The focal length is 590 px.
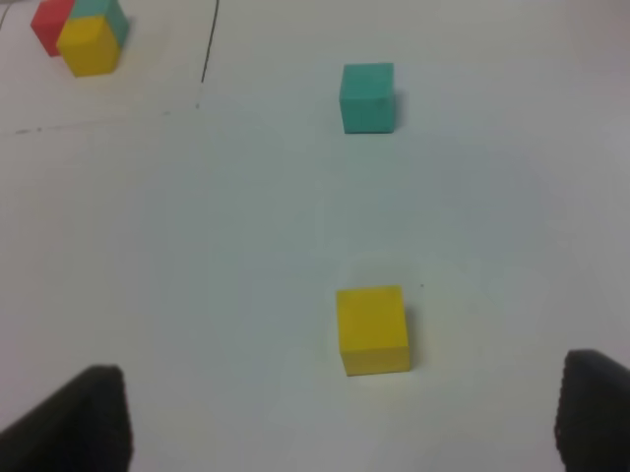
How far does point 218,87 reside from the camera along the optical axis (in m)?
0.570

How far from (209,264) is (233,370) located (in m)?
0.091

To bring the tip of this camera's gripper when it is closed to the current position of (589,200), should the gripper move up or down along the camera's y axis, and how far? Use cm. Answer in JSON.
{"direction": "up", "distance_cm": 5.9}

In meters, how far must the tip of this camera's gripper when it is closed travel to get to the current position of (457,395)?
0.262

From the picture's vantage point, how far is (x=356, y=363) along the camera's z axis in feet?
1.180

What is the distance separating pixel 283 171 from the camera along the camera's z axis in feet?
1.612

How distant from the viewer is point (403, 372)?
0.373 m

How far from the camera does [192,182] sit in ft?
1.636

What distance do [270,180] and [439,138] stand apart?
0.143m

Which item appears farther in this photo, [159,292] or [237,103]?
[237,103]

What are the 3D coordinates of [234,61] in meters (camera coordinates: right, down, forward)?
(-0.077, -0.177, 0.589)

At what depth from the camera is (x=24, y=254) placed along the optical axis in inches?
18.80

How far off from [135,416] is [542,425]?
9.76 inches

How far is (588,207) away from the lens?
0.426 m

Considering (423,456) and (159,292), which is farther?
(159,292)

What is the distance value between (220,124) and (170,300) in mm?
184

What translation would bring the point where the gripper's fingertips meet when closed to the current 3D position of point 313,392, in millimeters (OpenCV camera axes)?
(-4, 66, 254)

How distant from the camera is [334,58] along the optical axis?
570mm

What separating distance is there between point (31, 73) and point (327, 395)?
48.1 centimetres

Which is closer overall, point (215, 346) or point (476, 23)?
point (215, 346)

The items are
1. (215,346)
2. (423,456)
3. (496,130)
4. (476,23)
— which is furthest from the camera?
(476,23)

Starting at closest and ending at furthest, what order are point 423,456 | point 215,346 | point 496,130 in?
1. point 423,456
2. point 215,346
3. point 496,130

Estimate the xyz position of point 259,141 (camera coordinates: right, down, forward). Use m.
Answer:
(-0.047, -0.086, 0.517)

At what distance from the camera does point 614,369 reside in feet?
0.347

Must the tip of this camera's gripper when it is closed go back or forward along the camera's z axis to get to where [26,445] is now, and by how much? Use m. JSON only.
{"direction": "back", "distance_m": 0.033}

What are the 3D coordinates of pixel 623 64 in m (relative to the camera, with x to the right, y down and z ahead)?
(0.263, -0.149, 0.508)

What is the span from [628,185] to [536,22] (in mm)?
207
